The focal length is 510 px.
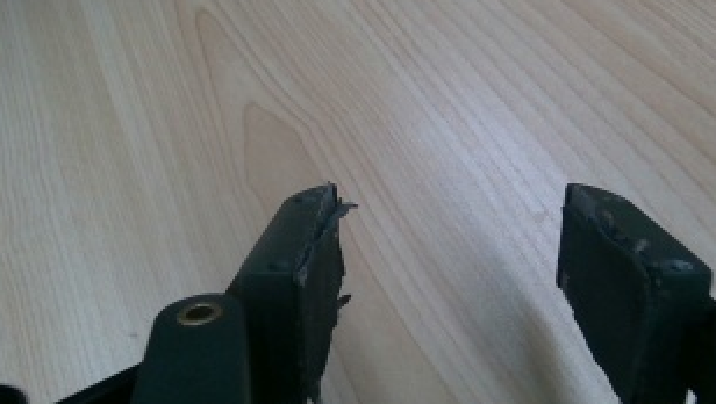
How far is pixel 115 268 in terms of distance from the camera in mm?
174

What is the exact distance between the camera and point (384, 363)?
0.454 ft

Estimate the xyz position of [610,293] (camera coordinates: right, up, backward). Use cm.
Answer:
(4.0, -1.5, -7.6)

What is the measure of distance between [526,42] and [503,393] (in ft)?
0.380

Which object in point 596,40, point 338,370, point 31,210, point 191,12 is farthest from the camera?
point 191,12

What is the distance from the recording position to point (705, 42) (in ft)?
0.503

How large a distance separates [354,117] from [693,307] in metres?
0.128

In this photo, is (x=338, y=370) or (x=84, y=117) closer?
(x=338, y=370)

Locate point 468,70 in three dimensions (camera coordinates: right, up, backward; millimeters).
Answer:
(39, 46, -172)

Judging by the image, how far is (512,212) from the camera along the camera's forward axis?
147 millimetres

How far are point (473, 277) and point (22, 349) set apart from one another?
143mm

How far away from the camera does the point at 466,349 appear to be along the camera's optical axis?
134 millimetres

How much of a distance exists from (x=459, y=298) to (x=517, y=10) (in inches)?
4.24

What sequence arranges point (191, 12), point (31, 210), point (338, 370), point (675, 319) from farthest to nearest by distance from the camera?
point (191, 12) → point (31, 210) → point (338, 370) → point (675, 319)

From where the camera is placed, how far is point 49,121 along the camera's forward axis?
211 mm

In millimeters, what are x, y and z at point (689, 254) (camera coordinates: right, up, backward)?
(47, -8, -68)

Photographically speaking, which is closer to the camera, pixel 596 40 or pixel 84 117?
pixel 596 40

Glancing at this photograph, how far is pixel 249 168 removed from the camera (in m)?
0.177

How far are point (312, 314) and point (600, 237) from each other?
1.87 inches

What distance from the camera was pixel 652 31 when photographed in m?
0.160

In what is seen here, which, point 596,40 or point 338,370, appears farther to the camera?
point 596,40

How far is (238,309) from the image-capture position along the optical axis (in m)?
0.071

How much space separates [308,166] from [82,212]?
0.083 meters
